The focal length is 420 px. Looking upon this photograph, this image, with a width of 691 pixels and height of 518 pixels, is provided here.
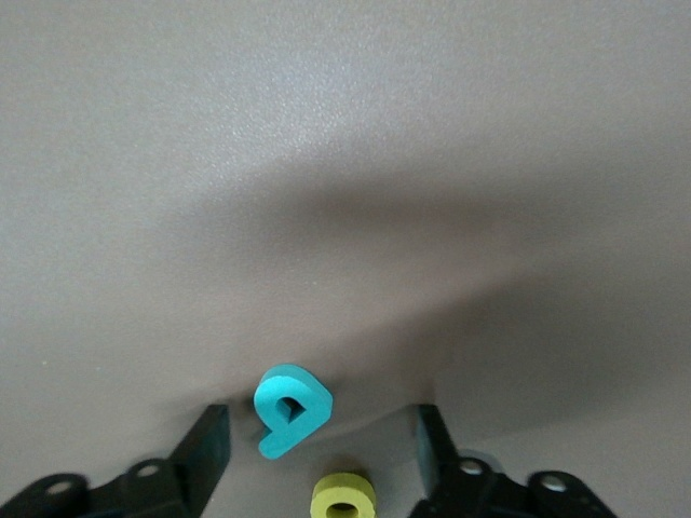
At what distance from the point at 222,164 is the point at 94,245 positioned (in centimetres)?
5.3

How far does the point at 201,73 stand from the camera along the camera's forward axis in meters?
0.127

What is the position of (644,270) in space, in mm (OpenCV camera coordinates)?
(97, 2, 137)

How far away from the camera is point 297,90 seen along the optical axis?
0.417 feet

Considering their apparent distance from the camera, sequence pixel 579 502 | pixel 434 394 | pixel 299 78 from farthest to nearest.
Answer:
pixel 434 394 → pixel 299 78 → pixel 579 502

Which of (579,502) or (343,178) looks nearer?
(579,502)

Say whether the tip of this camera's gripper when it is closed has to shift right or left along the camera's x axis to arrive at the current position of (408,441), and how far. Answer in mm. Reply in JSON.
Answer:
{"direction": "right", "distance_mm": 33}

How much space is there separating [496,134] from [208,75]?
3.53 inches

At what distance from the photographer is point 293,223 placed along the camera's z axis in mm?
137

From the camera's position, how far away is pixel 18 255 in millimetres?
142

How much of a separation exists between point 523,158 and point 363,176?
50 mm

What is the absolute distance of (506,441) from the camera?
0.153m

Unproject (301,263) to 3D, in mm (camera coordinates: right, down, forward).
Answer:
(-16, 0, 140)

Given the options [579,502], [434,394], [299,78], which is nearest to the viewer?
[579,502]

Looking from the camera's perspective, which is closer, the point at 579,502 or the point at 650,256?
the point at 579,502

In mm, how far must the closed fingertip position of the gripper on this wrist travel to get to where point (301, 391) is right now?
28

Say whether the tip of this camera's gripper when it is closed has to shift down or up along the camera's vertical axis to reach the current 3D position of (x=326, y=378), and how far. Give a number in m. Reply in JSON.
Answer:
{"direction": "up", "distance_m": 0.021}

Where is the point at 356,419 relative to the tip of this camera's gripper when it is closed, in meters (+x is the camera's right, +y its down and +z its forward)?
(0.013, -0.005, -0.011)

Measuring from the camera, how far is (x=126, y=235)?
5.48 inches

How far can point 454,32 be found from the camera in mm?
122

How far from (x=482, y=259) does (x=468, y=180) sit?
26 mm

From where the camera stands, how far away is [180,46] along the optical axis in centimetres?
12.5

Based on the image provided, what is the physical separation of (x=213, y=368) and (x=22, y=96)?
4.19 inches

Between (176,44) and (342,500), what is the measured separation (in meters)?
0.164

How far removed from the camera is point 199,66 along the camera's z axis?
0.126m

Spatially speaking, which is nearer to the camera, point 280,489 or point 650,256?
point 650,256

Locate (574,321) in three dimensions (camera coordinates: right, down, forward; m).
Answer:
(0.077, 0.020, 0.142)
